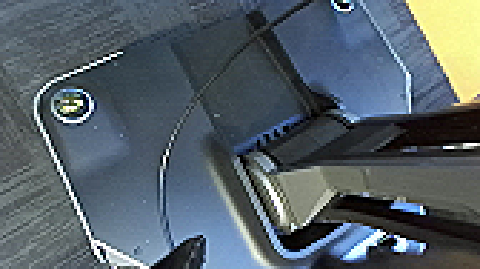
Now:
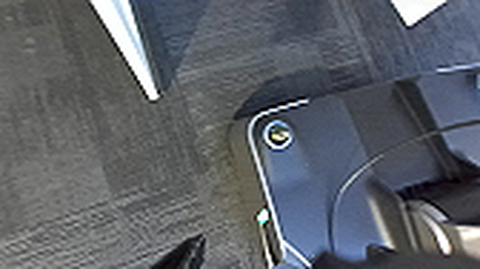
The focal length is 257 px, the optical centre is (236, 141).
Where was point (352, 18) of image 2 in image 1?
out of view
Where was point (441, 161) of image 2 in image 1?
[300, 99]
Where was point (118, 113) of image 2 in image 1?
out of view
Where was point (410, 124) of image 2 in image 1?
[264, 63]
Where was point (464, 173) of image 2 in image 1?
[321, 106]
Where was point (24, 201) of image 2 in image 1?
out of view
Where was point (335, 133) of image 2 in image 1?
[159, 89]
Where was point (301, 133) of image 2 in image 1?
[110, 97]
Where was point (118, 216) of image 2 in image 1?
out of view
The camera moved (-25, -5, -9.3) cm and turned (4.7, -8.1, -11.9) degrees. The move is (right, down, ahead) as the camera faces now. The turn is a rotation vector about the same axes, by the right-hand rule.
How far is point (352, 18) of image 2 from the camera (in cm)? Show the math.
Same point in image 1: out of view, so can't triangulate
Estimated depth ≈ 89.7 cm
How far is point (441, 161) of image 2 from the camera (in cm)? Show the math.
Same point in image 1: (300, 99)
Lens distortion: small
Corrected for the turn = (300, 99) rotated by (-4.7, 8.1, 11.9) degrees = (345, 137)
Disparity in x = 345 - 441 = -96 px
Pixels from centre = 345 - 236 = 109 px
Depth = (focal length * move right - pixels from centre * move ahead) / disparity = (257 * (-25) - 109 * (-9.3)) / (-96) = (-6425 - (-1013.7)) / (-96) = -5411.3 / (-96) = 56.4 cm
